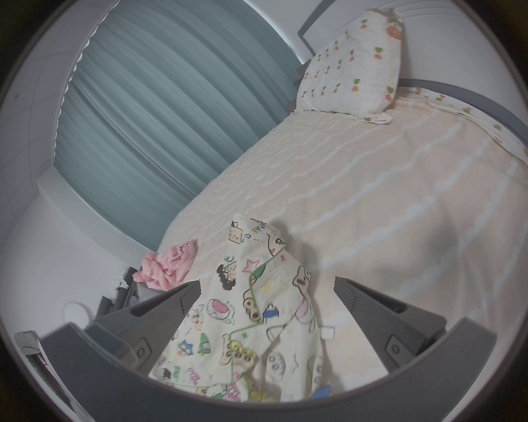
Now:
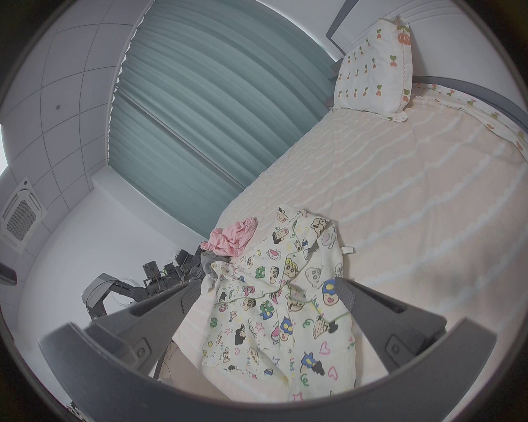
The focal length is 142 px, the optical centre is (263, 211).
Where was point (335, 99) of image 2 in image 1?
[298, 101]
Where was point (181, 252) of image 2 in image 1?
[130, 269]
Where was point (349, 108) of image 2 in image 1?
[313, 110]
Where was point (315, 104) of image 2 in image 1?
[275, 108]
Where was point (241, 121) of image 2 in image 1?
[193, 121]
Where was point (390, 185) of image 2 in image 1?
[385, 212]
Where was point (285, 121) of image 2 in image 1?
[242, 124]
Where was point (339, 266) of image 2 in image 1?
[305, 361]
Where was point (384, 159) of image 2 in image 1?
[368, 170]
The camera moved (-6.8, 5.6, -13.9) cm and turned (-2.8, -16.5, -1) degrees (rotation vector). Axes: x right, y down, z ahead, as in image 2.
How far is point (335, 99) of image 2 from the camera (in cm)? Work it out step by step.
Same point in image 1: (298, 101)
Lens distortion: too large to triangulate
Depth by eye ≈ 70.2 cm
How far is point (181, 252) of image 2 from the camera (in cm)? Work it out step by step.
Same point in image 1: (130, 269)
Lens distortion: too large to triangulate
Depth by eye ≈ 241.0 cm
